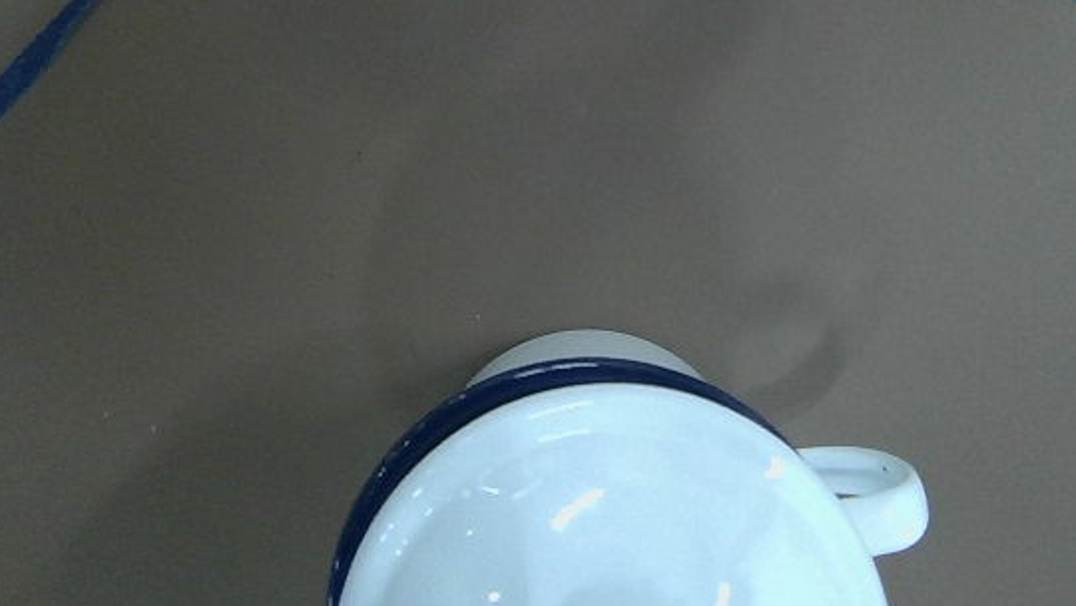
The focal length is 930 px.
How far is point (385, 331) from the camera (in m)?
0.287
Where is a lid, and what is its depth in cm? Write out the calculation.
Pixel: (666, 487)
Edges: (367, 522), (849, 522)
Span in pixels = 849 - 367 = 482 px
Actual span ≈ 9.1 cm
Depth = focal length · actual span / span in pixels = 930 · 9.1 / 482 = 17.6 cm
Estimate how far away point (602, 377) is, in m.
0.183
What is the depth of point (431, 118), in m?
0.288
